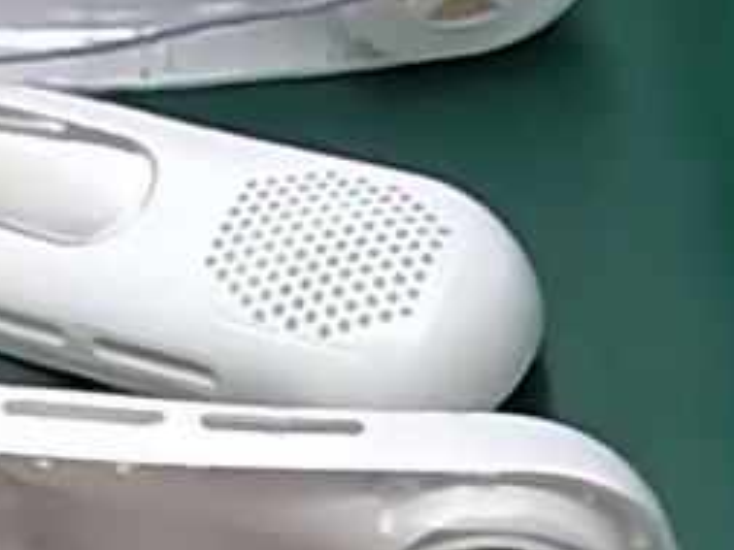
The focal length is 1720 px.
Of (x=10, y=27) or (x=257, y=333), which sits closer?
(x=257, y=333)

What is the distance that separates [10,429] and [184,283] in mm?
53

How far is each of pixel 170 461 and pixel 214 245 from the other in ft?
0.19

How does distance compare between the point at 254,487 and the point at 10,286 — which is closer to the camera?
the point at 254,487

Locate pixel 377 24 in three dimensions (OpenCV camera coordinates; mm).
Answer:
(2, -49, 334)

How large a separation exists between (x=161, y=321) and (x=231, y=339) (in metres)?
0.01

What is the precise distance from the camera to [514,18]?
1.110 feet

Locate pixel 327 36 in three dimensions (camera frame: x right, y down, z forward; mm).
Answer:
(-8, -47, 335)

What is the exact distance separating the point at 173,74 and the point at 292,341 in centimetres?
8.2

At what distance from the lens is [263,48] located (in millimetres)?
336

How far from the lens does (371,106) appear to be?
35.0 centimetres

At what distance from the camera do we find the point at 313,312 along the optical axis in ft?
0.93

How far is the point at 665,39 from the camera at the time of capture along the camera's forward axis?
35.6 cm

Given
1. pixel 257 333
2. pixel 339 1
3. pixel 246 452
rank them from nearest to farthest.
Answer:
pixel 246 452, pixel 257 333, pixel 339 1

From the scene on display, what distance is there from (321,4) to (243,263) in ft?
0.20

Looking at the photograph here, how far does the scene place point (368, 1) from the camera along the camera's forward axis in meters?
0.33

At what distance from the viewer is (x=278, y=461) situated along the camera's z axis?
0.807 feet

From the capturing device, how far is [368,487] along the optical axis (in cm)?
24.6

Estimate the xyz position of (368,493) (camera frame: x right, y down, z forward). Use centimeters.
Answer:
(0.0, 3.1, 24.6)

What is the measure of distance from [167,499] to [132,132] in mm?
92

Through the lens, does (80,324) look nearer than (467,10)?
Yes

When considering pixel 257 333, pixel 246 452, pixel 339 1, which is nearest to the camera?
pixel 246 452

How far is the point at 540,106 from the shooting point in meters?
0.35
